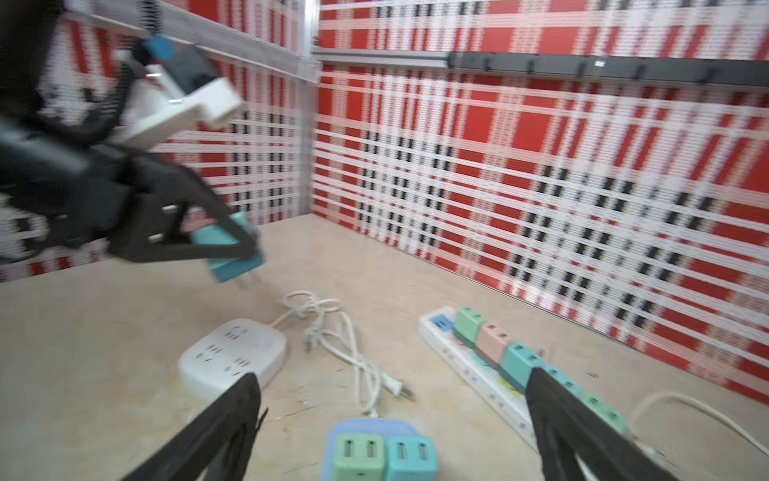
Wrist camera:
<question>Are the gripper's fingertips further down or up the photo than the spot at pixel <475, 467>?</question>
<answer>up</answer>
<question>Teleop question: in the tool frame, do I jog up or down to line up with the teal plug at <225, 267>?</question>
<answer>down</answer>
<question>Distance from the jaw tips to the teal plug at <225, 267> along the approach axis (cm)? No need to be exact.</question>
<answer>~13 centimeters</answer>
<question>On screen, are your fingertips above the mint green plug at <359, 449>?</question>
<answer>yes</answer>
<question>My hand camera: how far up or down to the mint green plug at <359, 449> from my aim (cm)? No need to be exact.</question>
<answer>down 15 centimeters</answer>
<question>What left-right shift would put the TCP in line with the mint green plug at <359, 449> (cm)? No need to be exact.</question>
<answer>left 2 centimeters</answer>
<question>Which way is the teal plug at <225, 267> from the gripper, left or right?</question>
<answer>left</answer>
